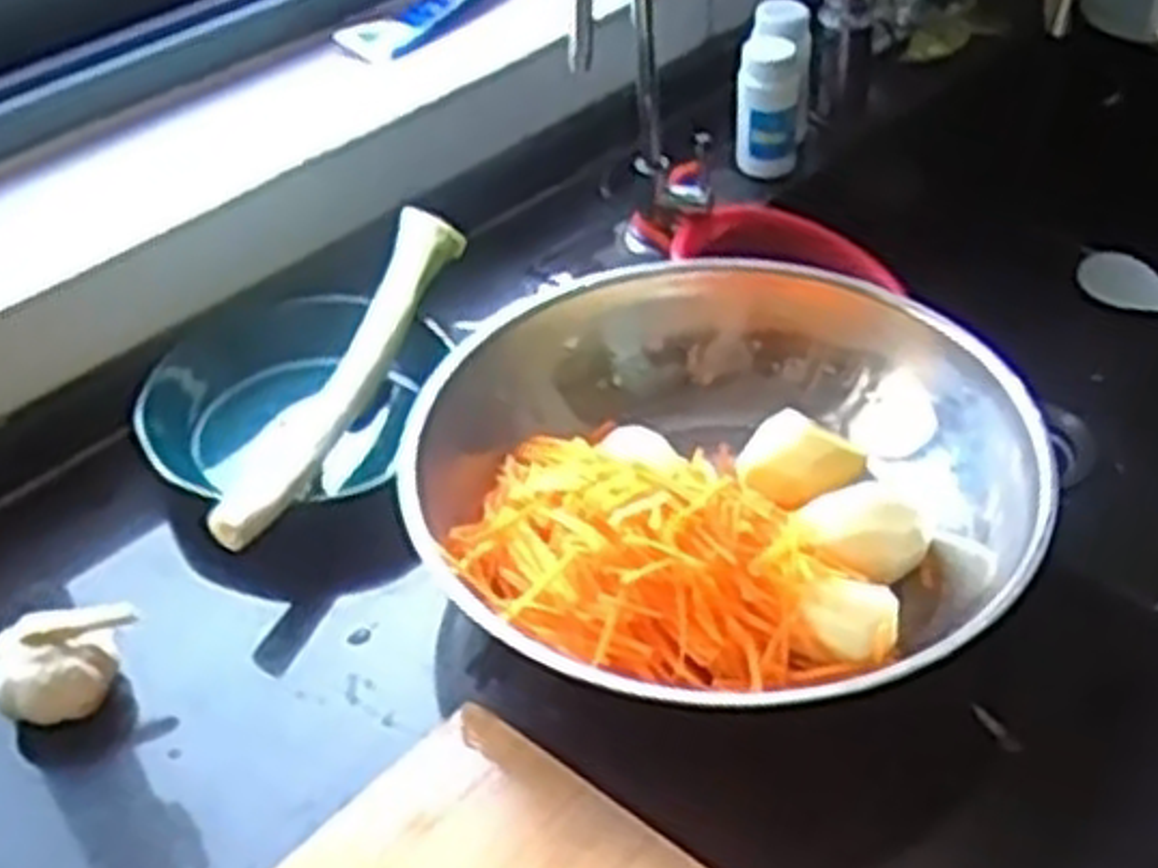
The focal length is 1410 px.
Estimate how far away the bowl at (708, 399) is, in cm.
70.7
